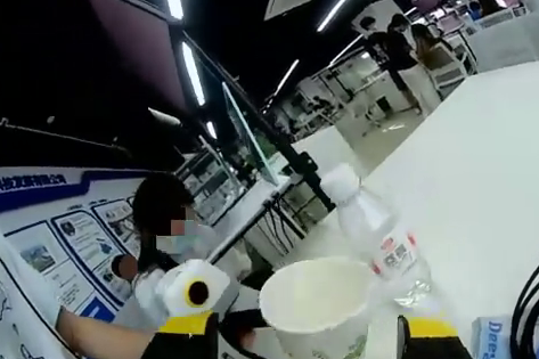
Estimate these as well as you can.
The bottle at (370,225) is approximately 5 centimeters in width.
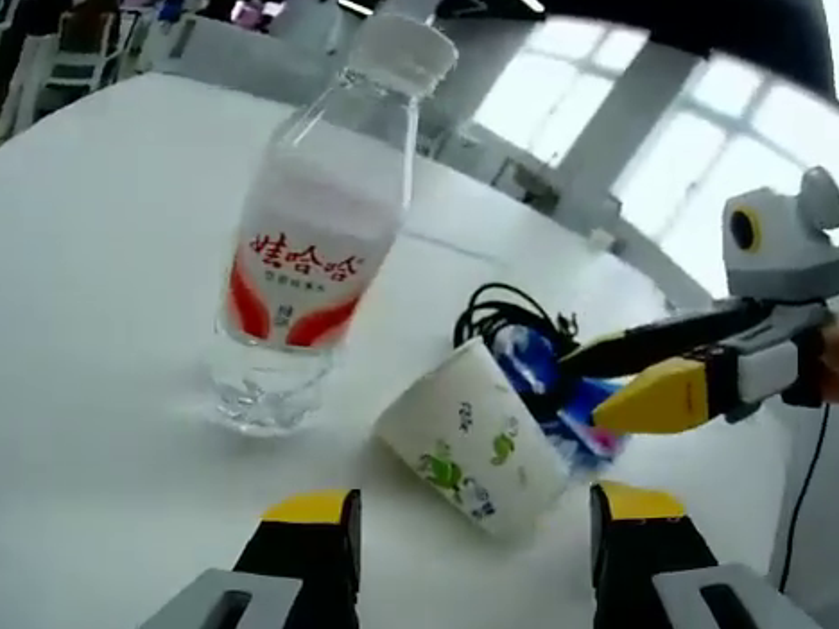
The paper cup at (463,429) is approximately 6 centimeters in width.
